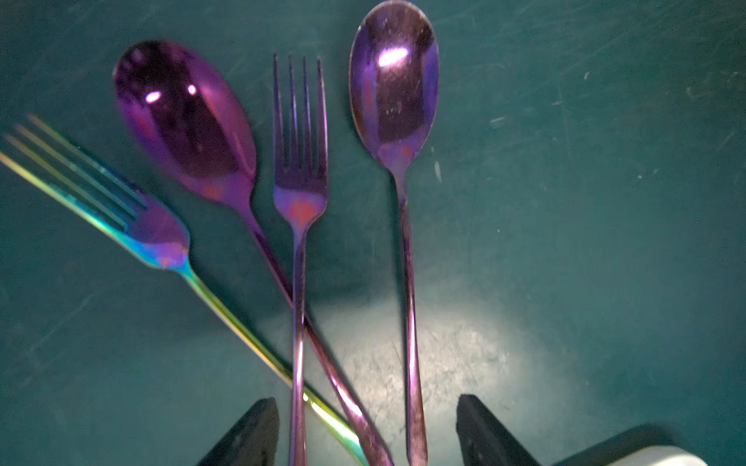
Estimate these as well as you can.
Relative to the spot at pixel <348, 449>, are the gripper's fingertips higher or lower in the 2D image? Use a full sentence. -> The gripper's fingertips are higher in the 2D image.
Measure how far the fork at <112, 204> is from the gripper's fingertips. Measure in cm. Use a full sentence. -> The fork at <112, 204> lies roughly 12.6 centimeters from the fingertips.
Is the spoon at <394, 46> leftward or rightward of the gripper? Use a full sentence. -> The side of the gripper that the spoon at <394, 46> is on is the right.
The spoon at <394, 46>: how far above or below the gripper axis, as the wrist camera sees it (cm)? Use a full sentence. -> In the end effector's frame, the spoon at <394, 46>'s up/down displacement from the approach line is 10.6 centimeters up.
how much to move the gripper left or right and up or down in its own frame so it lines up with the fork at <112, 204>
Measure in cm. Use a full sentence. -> To center the fork at <112, 204> on the tool axis, the gripper moves 10.8 centimeters left and 5.1 centimeters up.
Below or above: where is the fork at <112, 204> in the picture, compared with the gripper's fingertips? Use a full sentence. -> In the picture, the fork at <112, 204> is above the gripper's fingertips.
